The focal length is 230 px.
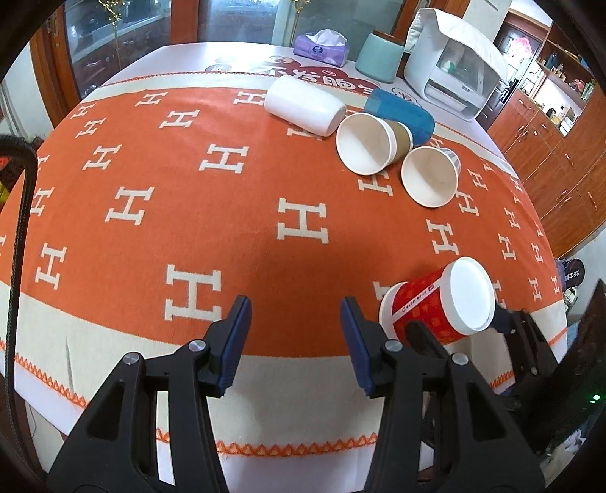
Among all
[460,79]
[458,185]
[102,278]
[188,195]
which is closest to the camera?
[102,278]

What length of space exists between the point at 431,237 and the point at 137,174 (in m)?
0.34

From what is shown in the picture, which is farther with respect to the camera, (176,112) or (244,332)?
(176,112)

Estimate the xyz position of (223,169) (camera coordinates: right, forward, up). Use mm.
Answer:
(-79, 230, 73)

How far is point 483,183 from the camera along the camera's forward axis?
351 millimetres

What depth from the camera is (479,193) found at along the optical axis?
0.33 metres

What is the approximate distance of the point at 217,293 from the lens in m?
0.17

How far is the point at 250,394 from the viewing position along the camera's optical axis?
0.14 meters

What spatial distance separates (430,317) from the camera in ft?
0.43

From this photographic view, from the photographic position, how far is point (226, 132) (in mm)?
262

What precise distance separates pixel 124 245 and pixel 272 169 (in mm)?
170

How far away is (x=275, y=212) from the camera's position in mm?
216

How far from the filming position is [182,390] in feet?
0.17

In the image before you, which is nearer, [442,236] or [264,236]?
[264,236]

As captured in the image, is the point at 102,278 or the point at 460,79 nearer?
the point at 102,278

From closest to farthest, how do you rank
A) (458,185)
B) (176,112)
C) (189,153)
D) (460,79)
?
(189,153), (176,112), (458,185), (460,79)

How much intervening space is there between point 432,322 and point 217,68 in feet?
1.79

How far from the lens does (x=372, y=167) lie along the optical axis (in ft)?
0.82

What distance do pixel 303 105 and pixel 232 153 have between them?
4.19 inches

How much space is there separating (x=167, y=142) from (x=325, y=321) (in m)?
0.27

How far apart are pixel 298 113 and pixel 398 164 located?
155mm

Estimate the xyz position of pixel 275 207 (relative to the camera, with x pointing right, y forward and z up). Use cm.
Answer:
(-2.1, 21.9, 2.9)

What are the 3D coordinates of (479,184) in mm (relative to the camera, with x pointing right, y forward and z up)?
(356, 344, 107)
